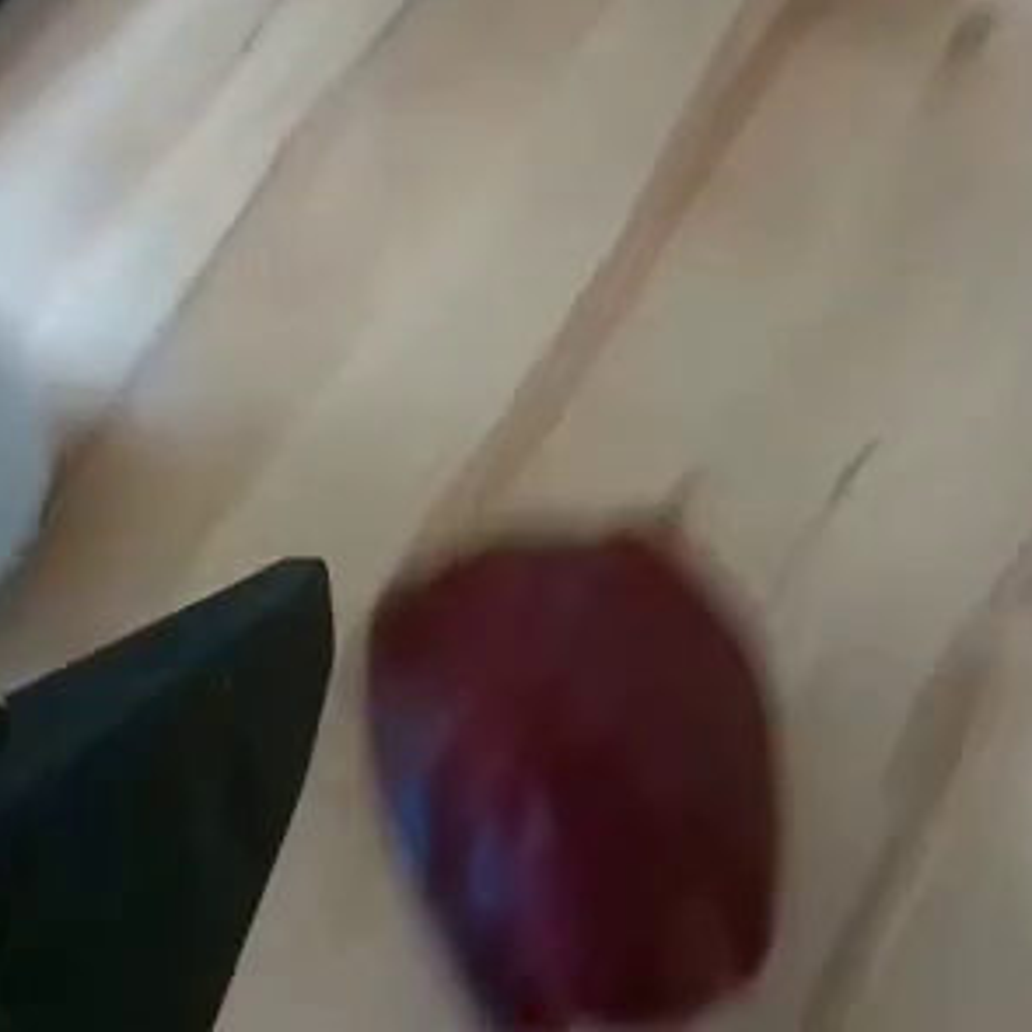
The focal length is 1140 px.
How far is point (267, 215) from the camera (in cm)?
29.4
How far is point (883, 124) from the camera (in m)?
0.27
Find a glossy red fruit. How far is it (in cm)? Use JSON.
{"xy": [568, 704], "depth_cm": 17.1}
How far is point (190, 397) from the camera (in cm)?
27.5
